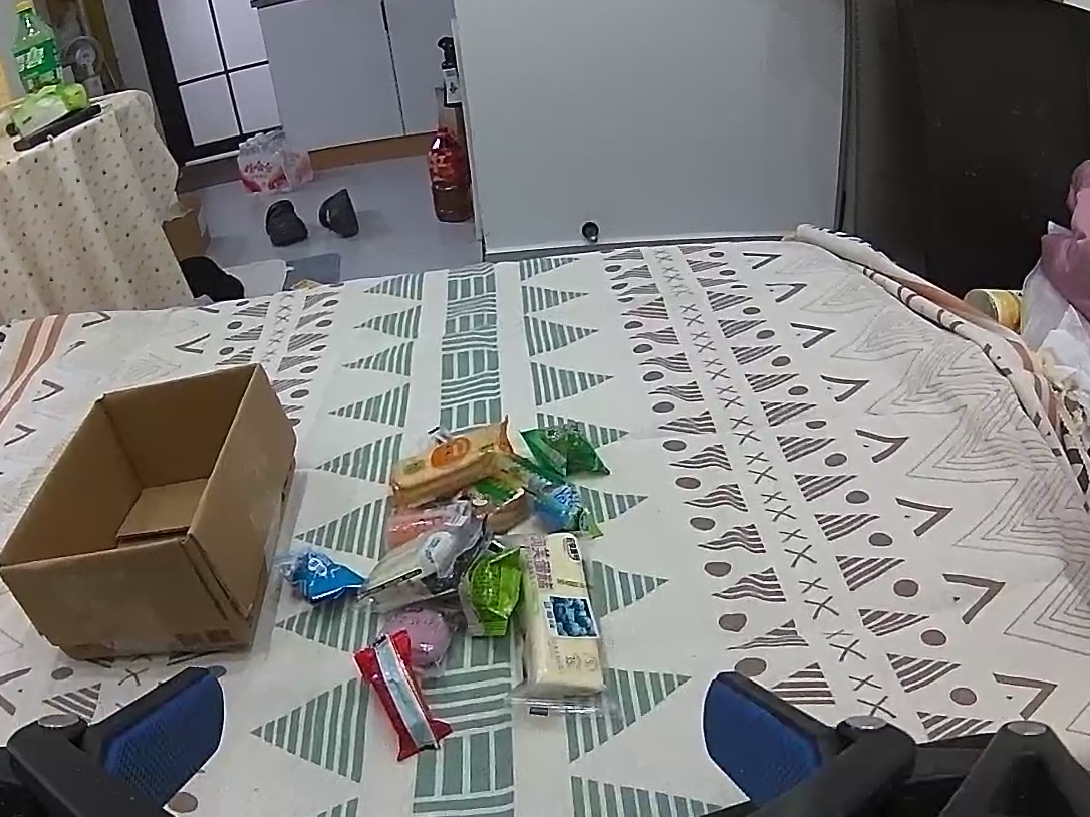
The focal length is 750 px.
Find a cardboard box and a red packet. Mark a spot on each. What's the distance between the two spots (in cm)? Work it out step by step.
Cardboard box: pixel (152, 546), depth ≈ 38.8 cm
Red packet: pixel (386, 659), depth ≈ 40.7 cm
Difference in the image plane ≈ 14.4 cm
Depth difference = 40.7 − 38.8 = 1.9 cm
Distance = √(difference in the image plane² + depth difference²) = √(14.4² + 1.9²) = 14.5 cm
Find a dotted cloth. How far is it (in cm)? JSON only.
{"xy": [57, 229], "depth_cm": 96.0}
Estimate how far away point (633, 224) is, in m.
1.751
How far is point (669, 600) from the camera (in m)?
0.442
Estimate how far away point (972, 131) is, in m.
0.634
